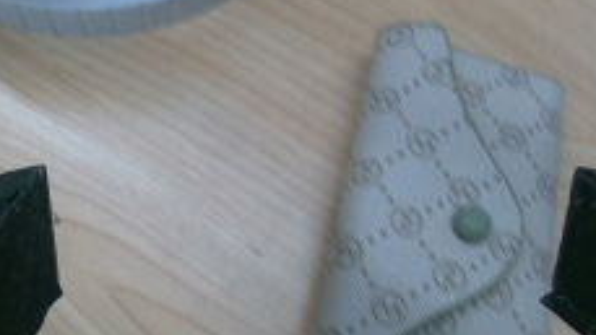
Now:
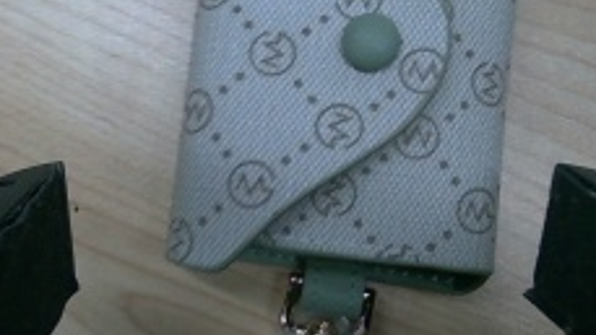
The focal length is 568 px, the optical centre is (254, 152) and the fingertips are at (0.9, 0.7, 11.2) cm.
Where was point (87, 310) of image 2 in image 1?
out of view
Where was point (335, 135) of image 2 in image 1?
[447, 282]
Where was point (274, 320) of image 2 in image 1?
out of view
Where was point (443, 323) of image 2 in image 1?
out of view
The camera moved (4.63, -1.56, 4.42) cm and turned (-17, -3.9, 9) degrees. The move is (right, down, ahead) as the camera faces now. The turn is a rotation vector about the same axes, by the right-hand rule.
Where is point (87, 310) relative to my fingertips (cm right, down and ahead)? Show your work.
In image 1: out of view, so can't triangulate
Depth by eye ≈ 12.4 cm
Right of the camera = (x - centre x) * depth / focal length = (87 - 254) * 12.4 / 568 = -3.6 cm
Down from the camera = (y - centre y) * depth / focal length = (310 - 152) * 12.4 / 568 = 3.4 cm
From the fingertips = (right, down, depth) - fingertips = (-3.6, 3.4, 12.4) - (0.9, 0.7, 11.2) = (-4.5, 2.7, 1.2) cm
Would the fingertips close on that exact spot? no
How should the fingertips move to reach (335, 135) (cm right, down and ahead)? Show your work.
In image 1: (447, 282)
Lens distortion: small
With the camera's turn undone = (447, 282) rotated by (17, 3.9, -9) degrees = (493, 78)
Disparity in x = 493 - 335 = 158 px
Pixels from centre = 493 - 254 = 239 px
Depth = (focal length * move right - pixels from centre * move ahead) / disparity = (568 * 4.63 - 239 * 4.42) / 158 = (2629.84 - 1056.38) / 158 = 1573.46 / 158 = 10.0 cm
Right of the camera = (x - centre x) * depth / focal length = (335 - 254) * 10.0 / 568 = 1.4 cm
Down from the camera = (y - centre y) * depth / focal length = (135 - 152) * 10.0 / 568 = -0.3 cm
From the fingertips = (right, down, depth) - fingertips = (1.4, -0.3, 10.0) - (0.9, 0.7, 11.2) = (0.5, -1.0, -1.2) cm
Would the fingertips close on that exact spot? maybe
